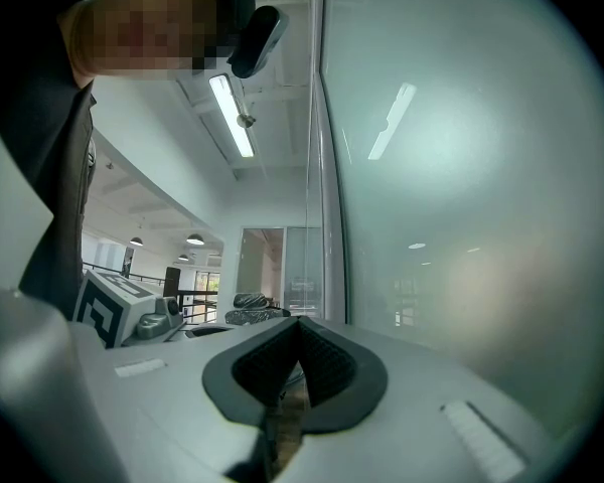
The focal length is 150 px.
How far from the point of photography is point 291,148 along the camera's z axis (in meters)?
2.912

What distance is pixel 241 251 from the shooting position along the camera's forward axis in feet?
10.653

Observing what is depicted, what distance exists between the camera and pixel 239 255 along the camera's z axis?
3204 mm

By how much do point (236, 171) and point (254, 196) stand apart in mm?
940

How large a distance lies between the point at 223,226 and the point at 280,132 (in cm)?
238.7

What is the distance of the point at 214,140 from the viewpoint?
2.479m

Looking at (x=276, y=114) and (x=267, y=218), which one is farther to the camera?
(x=267, y=218)

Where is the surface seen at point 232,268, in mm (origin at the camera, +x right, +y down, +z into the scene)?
(-1542, 588, 3165)

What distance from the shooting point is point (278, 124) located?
92.94 inches

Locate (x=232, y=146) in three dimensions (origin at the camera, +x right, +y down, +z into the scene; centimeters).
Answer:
(-144.1, -196.0, 268.4)

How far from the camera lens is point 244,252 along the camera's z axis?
130.66 inches

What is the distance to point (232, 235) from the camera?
331.6 cm

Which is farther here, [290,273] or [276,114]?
[290,273]

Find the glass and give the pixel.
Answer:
(468, 188)

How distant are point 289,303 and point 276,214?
197.9cm

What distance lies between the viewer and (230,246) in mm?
3266

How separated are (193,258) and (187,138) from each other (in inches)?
149.47

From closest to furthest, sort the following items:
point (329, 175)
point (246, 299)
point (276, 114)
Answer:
point (329, 175) → point (246, 299) → point (276, 114)
